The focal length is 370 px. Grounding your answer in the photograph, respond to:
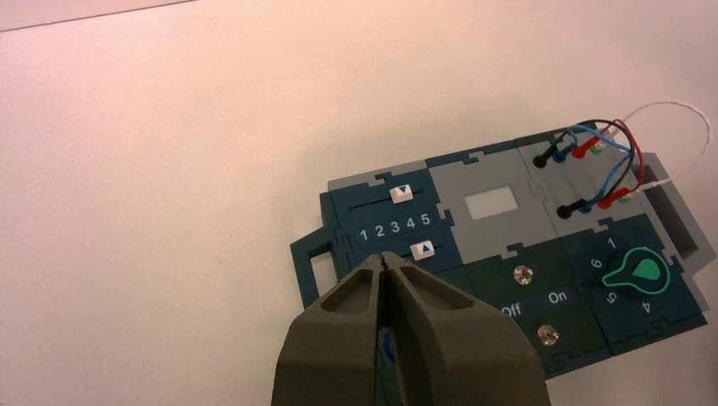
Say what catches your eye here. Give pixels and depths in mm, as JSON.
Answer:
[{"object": "knob", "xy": [637, 271], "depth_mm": 318}]

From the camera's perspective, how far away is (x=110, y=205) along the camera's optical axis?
41.9 centimetres

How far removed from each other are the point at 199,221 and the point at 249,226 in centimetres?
5.7

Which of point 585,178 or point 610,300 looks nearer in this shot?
point 610,300

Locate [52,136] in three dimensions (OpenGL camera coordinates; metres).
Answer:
(-0.373, 0.083, -0.443)

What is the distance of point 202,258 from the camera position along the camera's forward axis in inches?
15.98

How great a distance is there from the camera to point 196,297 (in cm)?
39.1

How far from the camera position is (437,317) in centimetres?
8.4

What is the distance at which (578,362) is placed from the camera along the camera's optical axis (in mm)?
311

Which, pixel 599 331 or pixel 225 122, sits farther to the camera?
pixel 225 122

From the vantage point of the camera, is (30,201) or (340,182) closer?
(340,182)

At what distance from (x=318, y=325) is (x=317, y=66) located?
0.475 meters

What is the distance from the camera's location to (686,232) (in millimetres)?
359

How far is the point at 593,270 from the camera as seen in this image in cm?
33.8

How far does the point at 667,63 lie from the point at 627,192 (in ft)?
1.195

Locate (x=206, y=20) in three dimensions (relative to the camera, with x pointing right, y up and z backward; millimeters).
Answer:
(-215, 262, -517)

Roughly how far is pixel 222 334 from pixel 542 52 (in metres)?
0.570

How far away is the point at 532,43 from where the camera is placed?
540 millimetres
